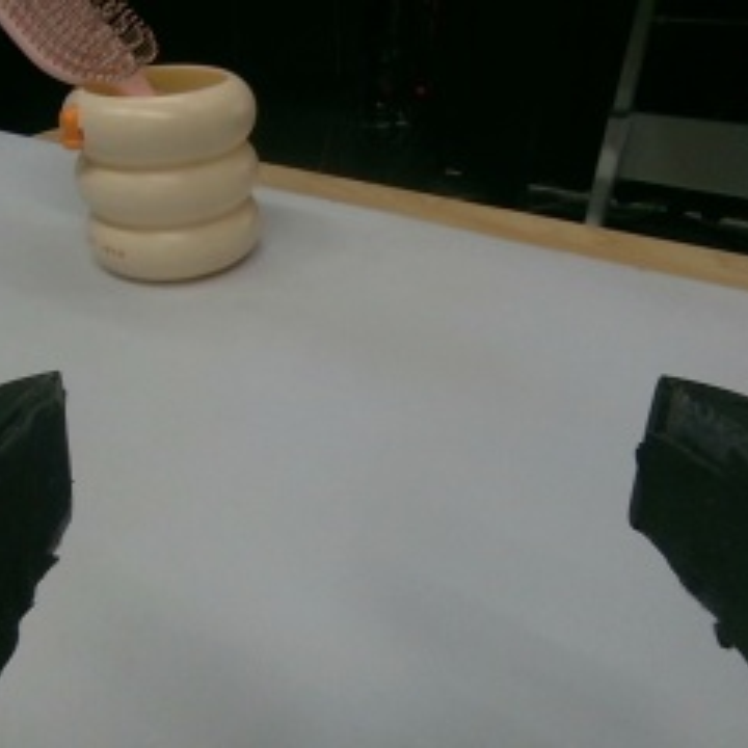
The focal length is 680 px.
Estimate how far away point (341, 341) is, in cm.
32.6
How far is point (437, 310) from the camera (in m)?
0.35
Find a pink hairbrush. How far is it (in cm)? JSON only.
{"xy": [82, 38], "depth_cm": 34.7}
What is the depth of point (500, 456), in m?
0.26
